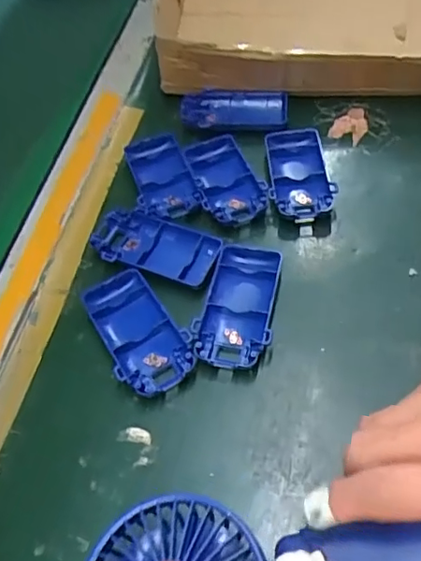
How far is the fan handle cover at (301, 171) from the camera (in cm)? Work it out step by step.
Edges: (300, 129), (300, 225)
Real span ~ 7.7 cm
Span in the image = 225 - 129 = 96 px
Focal length ~ 550 px
Depth = focal length * real span / span in the image = 550 * 7.7 / 96 = 44.1 cm
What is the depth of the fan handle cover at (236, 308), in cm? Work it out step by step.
Edges: (243, 246), (224, 370)
Real span ~ 8.5 cm
Span in the image = sqrt((243 - 224)**2 + (370 - 246)**2) = 125 px
Depth = focal length * real span / span in the image = 550 * 8.5 / 125 = 37.4 cm
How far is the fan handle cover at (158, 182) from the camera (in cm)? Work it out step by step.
Edges: (148, 138), (175, 219)
Real span ~ 6.9 cm
Span in the image = sqrt((175 - 148)**2 + (219 - 138)**2) = 85 px
Depth = focal length * real span / span in the image = 550 * 6.9 / 85 = 44.6 cm
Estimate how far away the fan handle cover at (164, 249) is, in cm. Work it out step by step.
Edges: (97, 227), (214, 263)
Real span ~ 9.0 cm
Span in the image = sqrt((214 - 97)**2 + (263 - 227)**2) = 122 px
Depth = focal length * real span / span in the image = 550 * 9.0 / 122 = 40.6 cm
